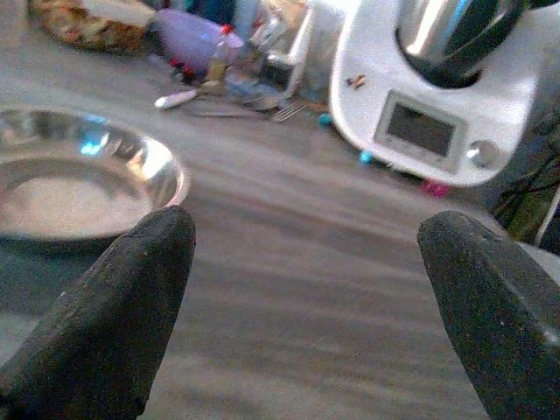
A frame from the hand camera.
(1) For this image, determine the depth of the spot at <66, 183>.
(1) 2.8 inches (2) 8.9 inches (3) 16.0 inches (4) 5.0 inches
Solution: 2
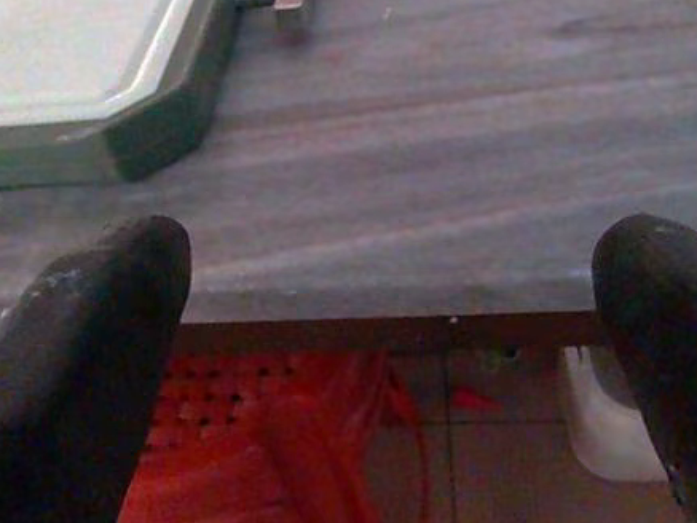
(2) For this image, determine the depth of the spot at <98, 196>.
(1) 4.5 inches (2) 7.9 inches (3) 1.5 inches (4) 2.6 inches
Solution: 2
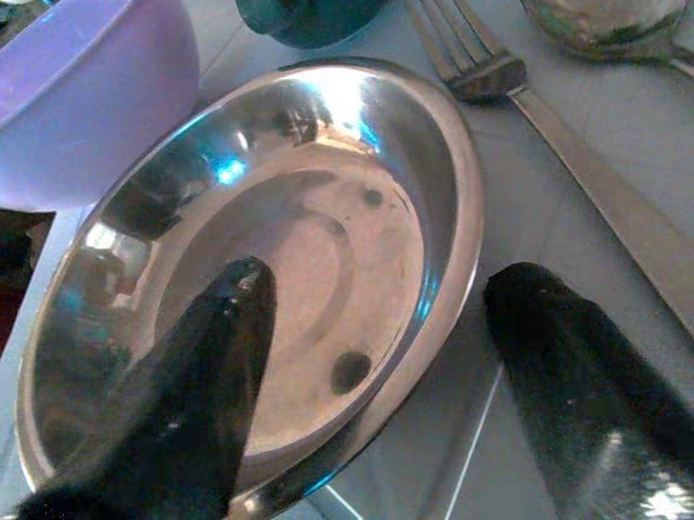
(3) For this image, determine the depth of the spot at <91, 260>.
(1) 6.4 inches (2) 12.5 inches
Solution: 1
